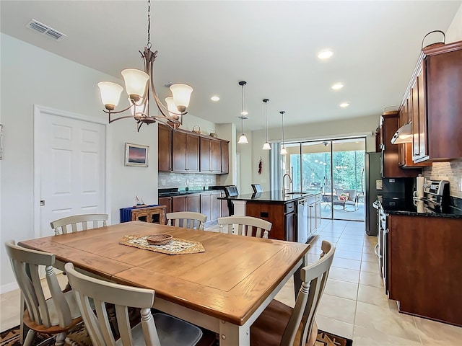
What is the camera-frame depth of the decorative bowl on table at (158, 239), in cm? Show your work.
Edges: (146, 241), (172, 237)
Real size across the view ≈ 18.2 cm
Apparent size = sqrt((172 - 146)^2 + (241 - 237)^2) = 26 px
Focal length ≈ 240 px
Distance = focal length * real size / apparent size = 240 * 18.2 / 26 = 168.0 cm
